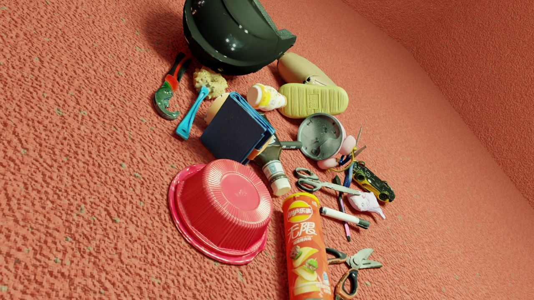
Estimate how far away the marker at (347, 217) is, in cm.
84.0
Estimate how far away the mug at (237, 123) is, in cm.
75.5
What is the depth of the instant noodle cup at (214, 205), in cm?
62.6
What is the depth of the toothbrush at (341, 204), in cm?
88.6
